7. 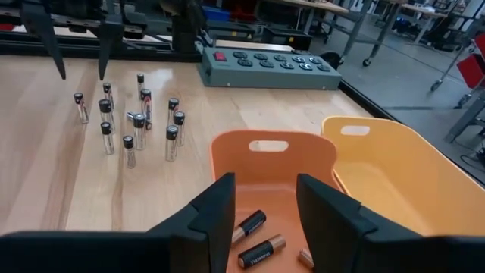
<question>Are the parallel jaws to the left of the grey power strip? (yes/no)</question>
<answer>No</answer>
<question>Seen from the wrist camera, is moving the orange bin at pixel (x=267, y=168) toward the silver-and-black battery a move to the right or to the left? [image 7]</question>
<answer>Left</answer>
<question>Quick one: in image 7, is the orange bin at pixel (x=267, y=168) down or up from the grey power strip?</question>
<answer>Down</answer>
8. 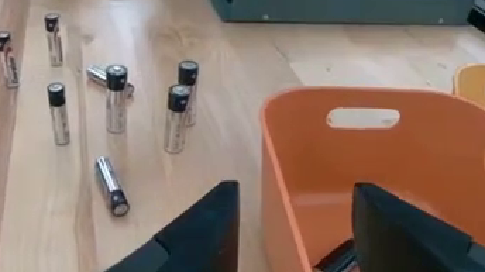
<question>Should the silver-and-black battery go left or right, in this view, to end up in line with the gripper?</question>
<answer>Right</answer>
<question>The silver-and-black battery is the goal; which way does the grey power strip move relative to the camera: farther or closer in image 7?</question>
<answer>Closer</answer>
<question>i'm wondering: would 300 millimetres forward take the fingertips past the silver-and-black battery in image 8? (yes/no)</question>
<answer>Yes</answer>
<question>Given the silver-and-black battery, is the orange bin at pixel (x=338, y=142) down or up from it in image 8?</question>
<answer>Up</answer>
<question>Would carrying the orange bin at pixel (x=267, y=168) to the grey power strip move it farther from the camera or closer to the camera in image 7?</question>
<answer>Farther</answer>
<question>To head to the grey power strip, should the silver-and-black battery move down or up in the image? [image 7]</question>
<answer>Up</answer>
